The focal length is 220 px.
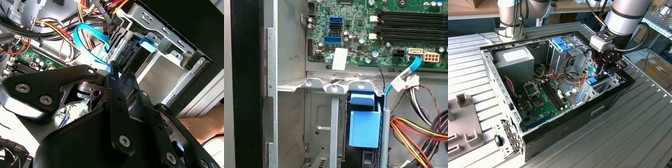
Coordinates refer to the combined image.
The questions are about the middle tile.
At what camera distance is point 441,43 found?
0.267m

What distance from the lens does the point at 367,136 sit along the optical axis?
0.153 m

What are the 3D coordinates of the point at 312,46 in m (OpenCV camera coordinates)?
(-0.030, -0.049, 0.292)

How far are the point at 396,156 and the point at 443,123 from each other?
0.096 meters

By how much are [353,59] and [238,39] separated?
16.9 centimetres

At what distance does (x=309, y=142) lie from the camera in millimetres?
321

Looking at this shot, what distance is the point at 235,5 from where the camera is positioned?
0.459 feet

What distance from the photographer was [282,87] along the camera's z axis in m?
0.159

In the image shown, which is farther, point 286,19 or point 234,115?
point 286,19

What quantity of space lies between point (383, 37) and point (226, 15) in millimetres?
223

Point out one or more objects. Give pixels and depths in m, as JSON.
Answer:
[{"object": "disk", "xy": [364, 124], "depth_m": 0.153}]

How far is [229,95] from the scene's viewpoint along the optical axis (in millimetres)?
340

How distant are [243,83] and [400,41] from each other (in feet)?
0.657

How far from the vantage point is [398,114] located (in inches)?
11.65

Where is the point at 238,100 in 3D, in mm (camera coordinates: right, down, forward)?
(-62, 11, 146)

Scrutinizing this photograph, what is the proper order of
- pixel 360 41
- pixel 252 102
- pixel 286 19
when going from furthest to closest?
pixel 360 41, pixel 286 19, pixel 252 102

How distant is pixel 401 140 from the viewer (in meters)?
0.243

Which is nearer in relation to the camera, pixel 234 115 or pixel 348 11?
pixel 234 115
